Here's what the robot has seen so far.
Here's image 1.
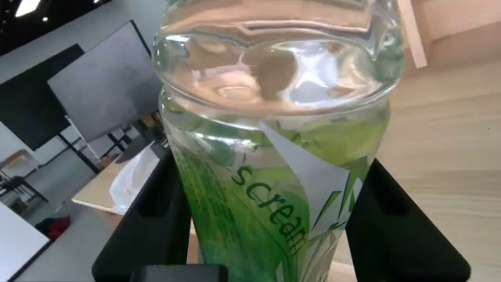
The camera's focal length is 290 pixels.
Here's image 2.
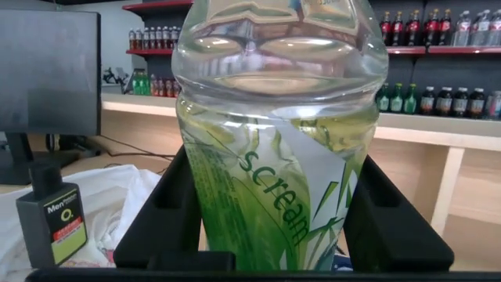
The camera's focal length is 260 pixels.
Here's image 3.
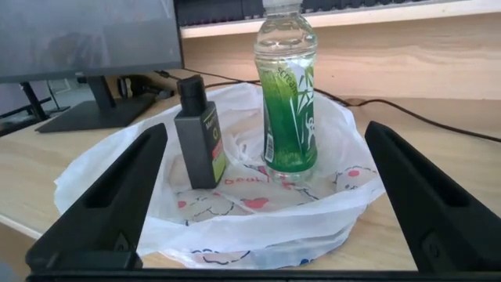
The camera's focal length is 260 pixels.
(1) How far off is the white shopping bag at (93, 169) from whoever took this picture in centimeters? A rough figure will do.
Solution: Approximately 27 cm
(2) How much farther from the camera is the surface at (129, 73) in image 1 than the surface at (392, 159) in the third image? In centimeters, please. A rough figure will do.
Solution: 88 cm
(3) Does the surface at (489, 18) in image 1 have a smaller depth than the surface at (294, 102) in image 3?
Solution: Nope
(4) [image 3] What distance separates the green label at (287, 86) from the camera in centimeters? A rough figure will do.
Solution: Approximately 27 cm
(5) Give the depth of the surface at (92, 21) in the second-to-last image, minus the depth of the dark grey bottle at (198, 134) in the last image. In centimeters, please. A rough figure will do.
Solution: 27 cm
